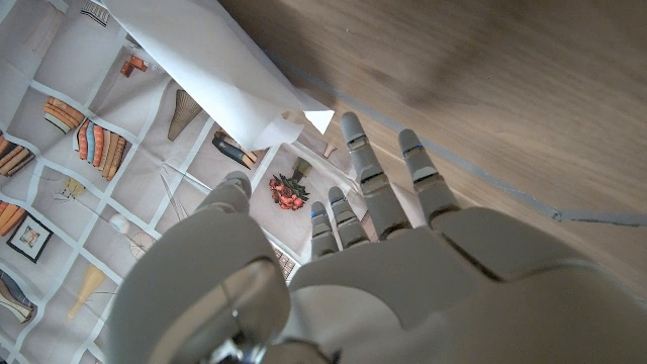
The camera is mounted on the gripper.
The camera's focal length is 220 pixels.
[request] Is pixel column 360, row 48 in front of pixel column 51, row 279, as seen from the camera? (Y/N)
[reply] Y
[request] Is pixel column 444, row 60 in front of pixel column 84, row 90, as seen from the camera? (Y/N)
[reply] Y
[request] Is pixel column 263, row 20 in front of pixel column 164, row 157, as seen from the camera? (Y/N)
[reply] Y
